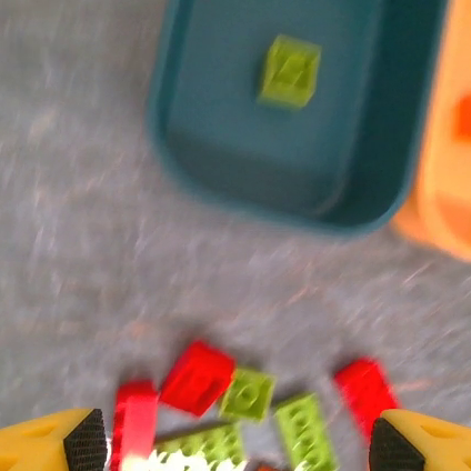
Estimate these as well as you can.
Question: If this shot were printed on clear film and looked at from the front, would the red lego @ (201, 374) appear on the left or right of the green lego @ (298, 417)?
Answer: left

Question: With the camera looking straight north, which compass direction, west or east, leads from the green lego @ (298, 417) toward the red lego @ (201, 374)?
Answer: west

